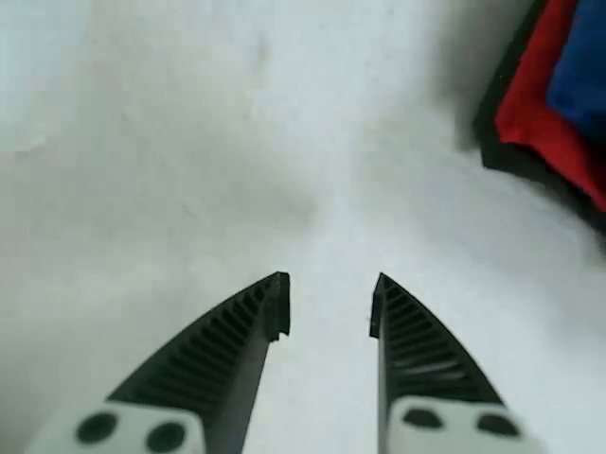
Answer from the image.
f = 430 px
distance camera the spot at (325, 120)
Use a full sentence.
The spot at (325, 120) lies at roughly 0.154 m from the camera.
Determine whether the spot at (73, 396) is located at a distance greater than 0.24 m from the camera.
nope
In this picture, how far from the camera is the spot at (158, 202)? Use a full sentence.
The spot at (158, 202) lies at roughly 0.149 m from the camera.
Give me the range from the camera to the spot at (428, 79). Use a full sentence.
From the lens, the spot at (428, 79) is about 0.158 m away.
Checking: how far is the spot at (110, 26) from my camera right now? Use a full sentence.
Seen from the camera, the spot at (110, 26) lies at a depth of 0.142 m.
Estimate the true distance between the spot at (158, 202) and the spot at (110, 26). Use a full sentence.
The actual distance between the spot at (158, 202) and the spot at (110, 26) is close to 0.060 m.
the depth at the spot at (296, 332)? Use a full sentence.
The estimated depth of the spot at (296, 332) from the camera is 0.159 m.
